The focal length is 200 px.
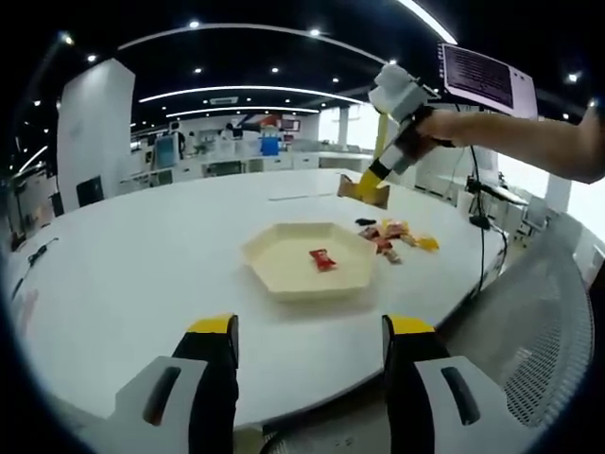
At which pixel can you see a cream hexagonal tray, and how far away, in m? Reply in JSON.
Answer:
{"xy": [284, 274], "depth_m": 0.294}

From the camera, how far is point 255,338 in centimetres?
19.1

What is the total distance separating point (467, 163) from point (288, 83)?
15.870 ft

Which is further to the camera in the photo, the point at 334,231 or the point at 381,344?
the point at 334,231

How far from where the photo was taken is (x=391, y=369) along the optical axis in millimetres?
68

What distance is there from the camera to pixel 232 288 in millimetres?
262

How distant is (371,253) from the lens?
322 millimetres

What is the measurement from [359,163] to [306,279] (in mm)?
3271

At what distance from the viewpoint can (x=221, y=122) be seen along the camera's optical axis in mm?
5249

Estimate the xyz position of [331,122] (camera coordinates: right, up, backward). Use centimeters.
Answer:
(63.7, 327.7, -545.7)

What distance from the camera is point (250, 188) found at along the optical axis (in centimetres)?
78.7

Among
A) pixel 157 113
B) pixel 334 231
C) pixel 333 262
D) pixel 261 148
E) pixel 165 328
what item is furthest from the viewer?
pixel 157 113

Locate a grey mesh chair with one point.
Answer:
[539,331]

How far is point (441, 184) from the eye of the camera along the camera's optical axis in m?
4.021

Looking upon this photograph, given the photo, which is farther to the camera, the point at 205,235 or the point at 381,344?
the point at 205,235

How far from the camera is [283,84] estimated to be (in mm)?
4239

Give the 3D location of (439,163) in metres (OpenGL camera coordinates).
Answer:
(3.183, 1.651, -4.001)

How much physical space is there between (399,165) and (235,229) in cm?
36.1

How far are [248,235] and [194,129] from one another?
6.716 metres
